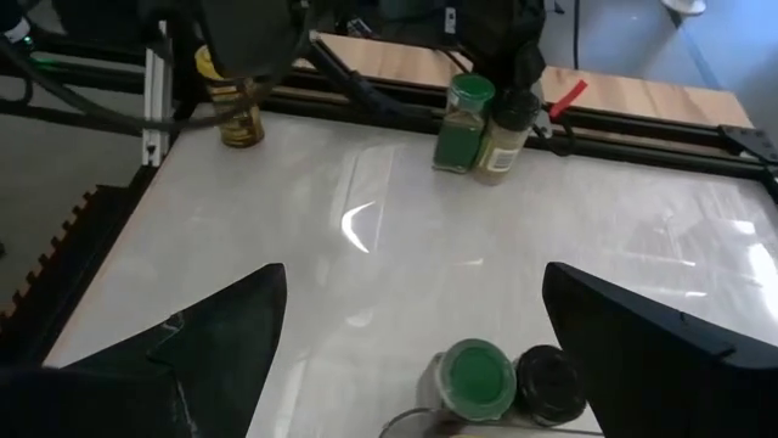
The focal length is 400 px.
<question>To carry the black-lidded jar at pixel (550, 402) over to the yellow-lidded spice jar at pixel (241, 129), should the arm head toward the right side of the frame?</question>
<answer>no</answer>
<question>If every pixel's x is replaced by image width minus x, does the green-lidded jar at pixel (471, 90) then sit to the left or right of the yellow-lidded spice jar at pixel (241, 129)?</question>
<answer>left</answer>
<question>A curtain is raised over the photo from its bottom edge. Which of the black-lidded jar at pixel (550, 402) or the green-lidded jar at pixel (471, 90) gets covered first?</question>
<answer>the black-lidded jar</answer>
<question>Should a centred tool travel towards or away from the right side of the frame to grab the black-lidded jar at pixel (550, 402)?</question>
<answer>towards</answer>
